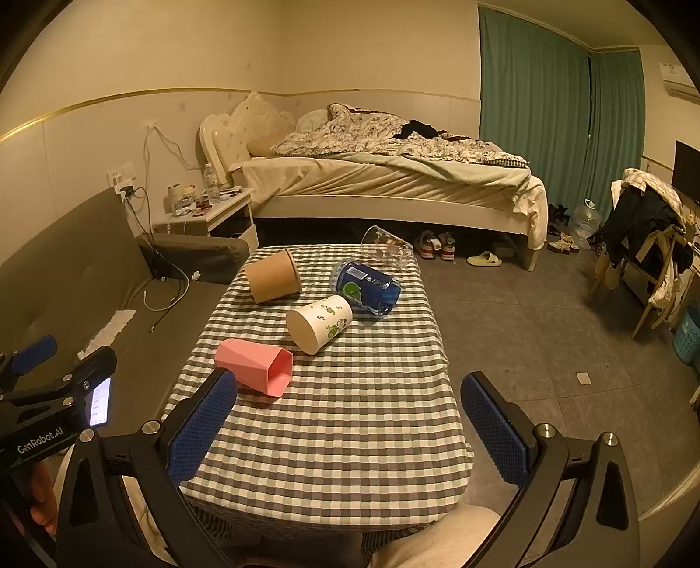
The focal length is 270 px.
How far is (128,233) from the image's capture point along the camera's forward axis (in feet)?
2.669

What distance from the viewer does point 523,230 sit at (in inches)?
53.85

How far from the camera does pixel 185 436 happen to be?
2.54 inches

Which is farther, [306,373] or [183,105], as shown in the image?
[183,105]

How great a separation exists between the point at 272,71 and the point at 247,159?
1.312 meters

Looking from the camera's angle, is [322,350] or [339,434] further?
[322,350]

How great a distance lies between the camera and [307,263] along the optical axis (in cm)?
59.5

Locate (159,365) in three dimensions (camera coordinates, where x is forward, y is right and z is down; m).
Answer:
(0.597, -0.530, 0.200)

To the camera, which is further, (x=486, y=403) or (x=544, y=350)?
(x=544, y=350)

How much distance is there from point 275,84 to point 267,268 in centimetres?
267.7

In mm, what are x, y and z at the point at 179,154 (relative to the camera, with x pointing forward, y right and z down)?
(1149, -964, -786)

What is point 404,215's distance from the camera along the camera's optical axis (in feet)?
4.744

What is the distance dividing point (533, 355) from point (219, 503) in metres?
1.226

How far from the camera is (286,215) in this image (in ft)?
5.081

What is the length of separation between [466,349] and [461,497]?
903mm

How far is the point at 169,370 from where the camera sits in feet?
1.932

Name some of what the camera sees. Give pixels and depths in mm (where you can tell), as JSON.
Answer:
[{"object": "clear glass", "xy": [387, 247]}, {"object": "blue cup", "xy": [368, 286], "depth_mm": 428}, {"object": "brown paper cup", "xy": [274, 275], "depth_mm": 449}, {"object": "pink faceted cup", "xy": [256, 361], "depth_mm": 305}, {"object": "checked tablecloth", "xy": [350, 420], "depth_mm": 302}]

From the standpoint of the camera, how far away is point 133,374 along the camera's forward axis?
0.555 m
